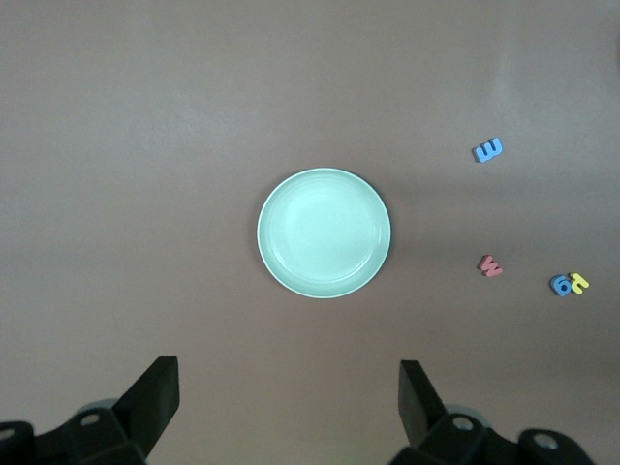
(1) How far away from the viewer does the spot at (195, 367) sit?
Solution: 63.4 cm.
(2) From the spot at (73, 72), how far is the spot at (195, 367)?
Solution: 49.1 cm.
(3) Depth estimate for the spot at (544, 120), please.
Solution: 55.4 cm.
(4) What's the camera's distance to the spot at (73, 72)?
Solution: 53.6 cm.
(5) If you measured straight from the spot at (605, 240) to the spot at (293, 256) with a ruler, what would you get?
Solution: 50.0 cm.
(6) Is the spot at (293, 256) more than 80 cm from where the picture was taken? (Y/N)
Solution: N.
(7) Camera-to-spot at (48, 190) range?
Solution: 57.0 cm.
